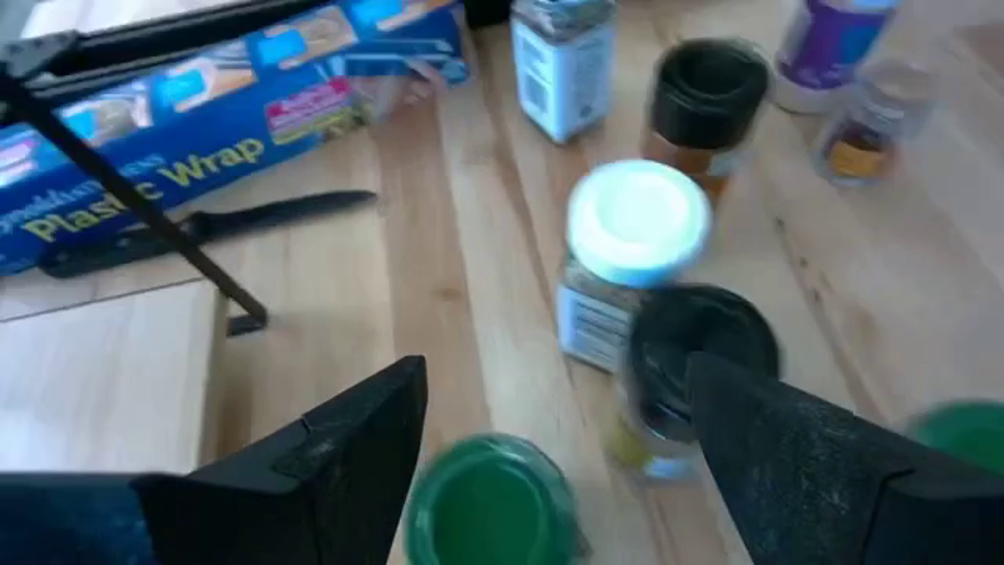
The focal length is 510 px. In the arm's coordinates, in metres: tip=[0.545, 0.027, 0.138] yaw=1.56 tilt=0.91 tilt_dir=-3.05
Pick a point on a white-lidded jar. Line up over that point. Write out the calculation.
White-lidded jar: pixel (639, 209)
Going straight down, the gripper lands at: (570, 491)
Gap right in the picture ~ 0.029 m
Gap up in the picture ~ 0.068 m
Picture right, in the arm's axes = (cos(yaw), sin(yaw)) = (cos(1.56), sin(1.56)) = (0.011, 1.000)
Picture up, in the arm's axes = (-sin(yaw), cos(yaw)) = (-1.000, 0.011)
Move = gap right * picture right + gap up * picture up = 0.029 * (0.011, 1.000) + 0.068 * (-1.000, 0.011) = (-0.068, 0.030) m
New position = tip + move = (0.545, 0.027) + (-0.068, 0.030) = (0.477, 0.057) m
Length of the move = sqrt((-0.068)**2 + 0.030**2) = 0.074 m
Lined up before the move (within 0.02 m)? 0.074 >= 0.02, so no
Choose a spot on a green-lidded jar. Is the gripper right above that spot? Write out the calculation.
Green-lidded jar: pixel (960, 429)
Going straight down, the gripper lands at: (570, 491)
Gap right in the picture ~ 0.099 m
Gap up in the picture ~ -0.006 m, ignoring height (the point only appears above the landing spot because of the viewpoint)
Picture right, in the arm's axes = (cos(yaw), sin(yaw)) = (cos(1.56), sin(1.56)) = (0.011, 1.000)
Picture up, in the arm's axes = (-sin(yaw), cos(yaw)) = (-1.000, 0.011)
Move = gap right * picture right + gap up * picture up = 0.099 * (0.011, 1.000) + (-0.006) * (-1.000, 0.011) = (0.007, 0.099) m
New position = tip + move = (0.545, 0.027) + (0.007, 0.099) = (0.552, 0.126) m
Length of the move = sqrt(0.007**2 + 0.099**2) = 0.099 m
Lined up (within 0.02 m)? 0.099 >= 0.02, so no
